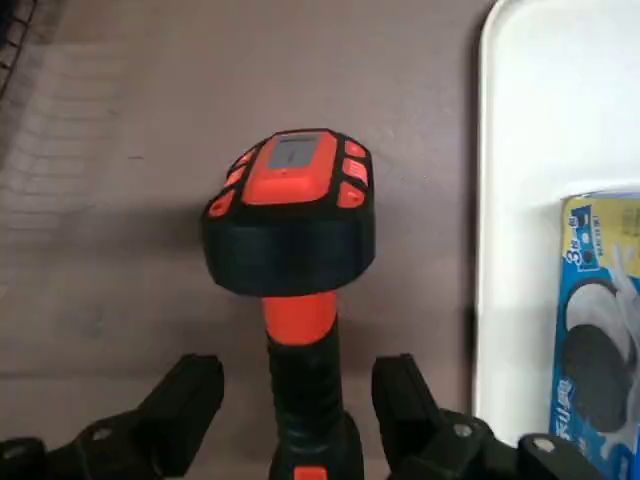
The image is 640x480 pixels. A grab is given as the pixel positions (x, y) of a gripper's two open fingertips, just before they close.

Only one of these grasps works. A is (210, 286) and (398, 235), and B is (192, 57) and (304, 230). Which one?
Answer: A

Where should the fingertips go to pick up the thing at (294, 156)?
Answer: [[191, 208], [395, 201]]

